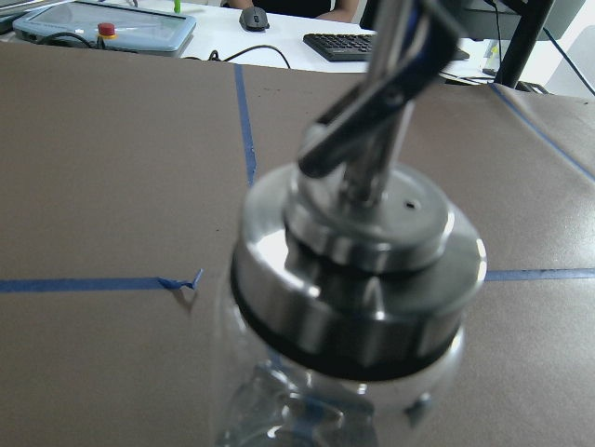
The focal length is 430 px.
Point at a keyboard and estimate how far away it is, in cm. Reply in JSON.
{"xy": [336, 47], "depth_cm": 100.3}
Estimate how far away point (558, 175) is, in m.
0.495
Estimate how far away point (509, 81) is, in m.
0.770
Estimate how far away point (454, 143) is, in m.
0.515
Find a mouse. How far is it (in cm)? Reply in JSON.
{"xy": [253, 18], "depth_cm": 105.6}
